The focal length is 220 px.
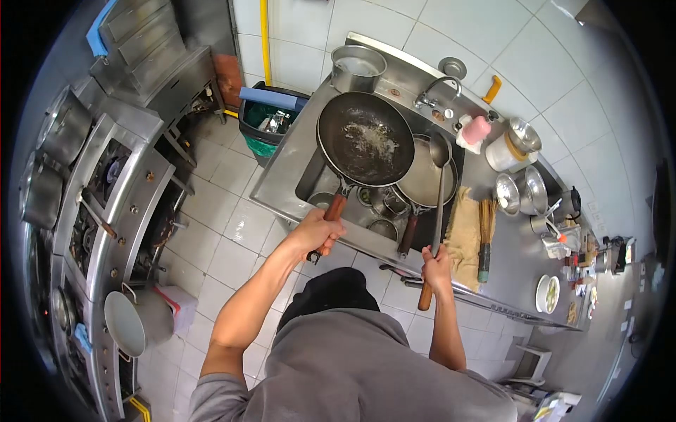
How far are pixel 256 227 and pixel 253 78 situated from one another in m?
0.959

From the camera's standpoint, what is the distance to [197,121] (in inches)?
55.93

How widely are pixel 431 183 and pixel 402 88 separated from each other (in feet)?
1.337

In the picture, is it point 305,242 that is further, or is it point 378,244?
point 378,244

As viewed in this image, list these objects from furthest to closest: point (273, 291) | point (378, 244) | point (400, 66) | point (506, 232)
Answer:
point (506, 232) > point (400, 66) > point (378, 244) > point (273, 291)

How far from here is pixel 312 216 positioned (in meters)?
0.395

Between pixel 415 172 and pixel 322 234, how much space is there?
0.567 metres

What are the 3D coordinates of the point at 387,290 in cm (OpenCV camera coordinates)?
(32.9, 54.8, 143.0)

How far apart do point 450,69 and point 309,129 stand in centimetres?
57.3

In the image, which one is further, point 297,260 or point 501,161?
point 501,161

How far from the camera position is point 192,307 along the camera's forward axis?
105.0 centimetres

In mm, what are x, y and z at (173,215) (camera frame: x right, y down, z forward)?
(-1106, 17, 1118)

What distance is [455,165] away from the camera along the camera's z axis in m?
0.731

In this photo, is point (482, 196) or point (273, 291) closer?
point (273, 291)

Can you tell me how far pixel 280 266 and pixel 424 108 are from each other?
78.3 cm

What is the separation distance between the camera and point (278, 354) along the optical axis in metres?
0.357

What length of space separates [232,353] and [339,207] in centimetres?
34.7

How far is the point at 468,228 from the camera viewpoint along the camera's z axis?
2.167 feet

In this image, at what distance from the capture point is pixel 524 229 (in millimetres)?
761

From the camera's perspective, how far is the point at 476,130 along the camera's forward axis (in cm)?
69.1

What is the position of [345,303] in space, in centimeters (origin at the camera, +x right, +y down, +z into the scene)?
(1.3, 23.0, 51.4)

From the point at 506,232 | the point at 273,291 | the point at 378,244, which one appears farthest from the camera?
the point at 506,232

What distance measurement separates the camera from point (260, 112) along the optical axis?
1115 millimetres
